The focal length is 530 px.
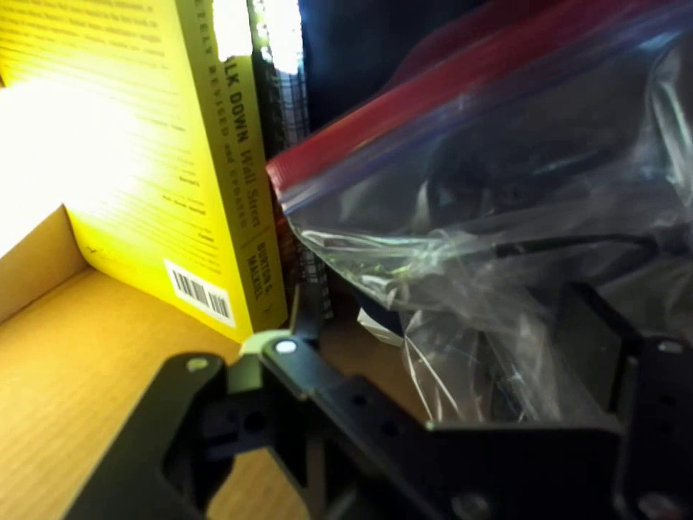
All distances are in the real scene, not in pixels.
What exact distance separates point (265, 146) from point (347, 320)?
11.4 centimetres

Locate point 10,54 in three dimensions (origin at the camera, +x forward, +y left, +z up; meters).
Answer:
(0.273, 0.172, 0.105)

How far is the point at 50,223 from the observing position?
34.5cm

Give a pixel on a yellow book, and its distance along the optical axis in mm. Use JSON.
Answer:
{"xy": [157, 224], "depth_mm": 283}

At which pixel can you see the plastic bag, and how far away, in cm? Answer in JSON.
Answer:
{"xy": [518, 209], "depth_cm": 17.1}

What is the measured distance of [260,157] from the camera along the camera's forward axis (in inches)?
9.63

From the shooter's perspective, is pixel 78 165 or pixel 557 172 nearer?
pixel 557 172

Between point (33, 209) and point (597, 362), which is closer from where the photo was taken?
point (597, 362)

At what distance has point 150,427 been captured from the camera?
0.094 m

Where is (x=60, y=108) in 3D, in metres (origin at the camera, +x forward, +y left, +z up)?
(0.275, 0.148, 0.078)

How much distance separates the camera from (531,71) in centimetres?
14.9

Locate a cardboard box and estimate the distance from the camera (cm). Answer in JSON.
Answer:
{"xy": [120, 339], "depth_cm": 32.1}

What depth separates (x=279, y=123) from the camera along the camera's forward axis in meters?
0.232

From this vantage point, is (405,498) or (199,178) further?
(199,178)

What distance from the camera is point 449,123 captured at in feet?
0.531

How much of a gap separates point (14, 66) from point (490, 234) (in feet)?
0.860

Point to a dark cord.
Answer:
[575, 241]

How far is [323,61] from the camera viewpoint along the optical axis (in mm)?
214

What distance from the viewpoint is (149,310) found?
13.22 inches

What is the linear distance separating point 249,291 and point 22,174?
169mm
